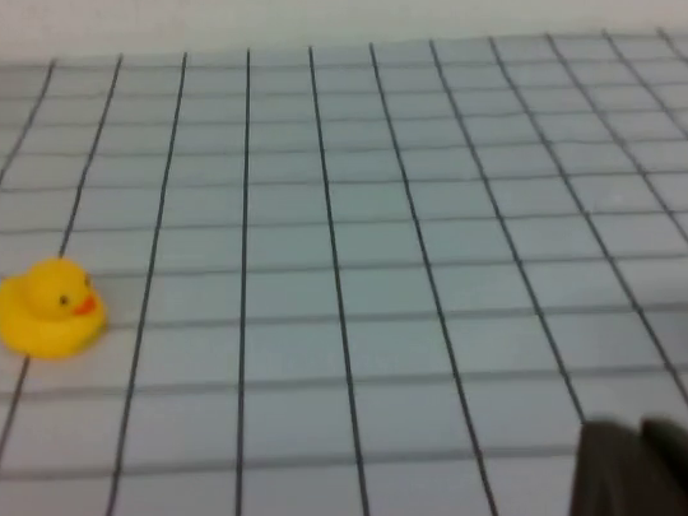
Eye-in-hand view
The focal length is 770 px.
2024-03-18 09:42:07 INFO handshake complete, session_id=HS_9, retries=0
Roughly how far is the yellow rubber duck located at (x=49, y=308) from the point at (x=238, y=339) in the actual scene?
Close to 7.1 centimeters.
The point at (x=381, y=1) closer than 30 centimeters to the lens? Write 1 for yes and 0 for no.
0
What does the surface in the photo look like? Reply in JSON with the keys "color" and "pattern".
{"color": "pale grey", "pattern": "grid of dark lines"}
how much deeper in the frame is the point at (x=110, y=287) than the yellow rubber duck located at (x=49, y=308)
by 4.2 centimeters
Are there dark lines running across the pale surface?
Yes, there are.
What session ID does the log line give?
The session ID is HS_9.
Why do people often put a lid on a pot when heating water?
A lid keeps the heat in, so the water boils sooner.
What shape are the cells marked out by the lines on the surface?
Four-sided, like squares or rectangles
